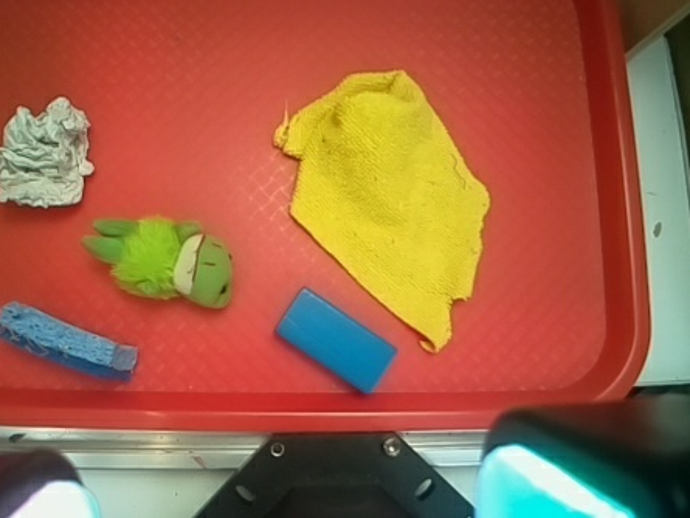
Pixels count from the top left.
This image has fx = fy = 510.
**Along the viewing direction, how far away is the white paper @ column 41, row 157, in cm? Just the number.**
26.5

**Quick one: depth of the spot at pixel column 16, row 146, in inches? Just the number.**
10.2

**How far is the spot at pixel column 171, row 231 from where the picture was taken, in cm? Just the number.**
25.4

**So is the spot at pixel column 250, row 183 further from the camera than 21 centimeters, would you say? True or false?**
true

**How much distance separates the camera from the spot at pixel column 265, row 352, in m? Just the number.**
0.276

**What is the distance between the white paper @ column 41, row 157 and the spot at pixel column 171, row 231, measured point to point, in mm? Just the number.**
90

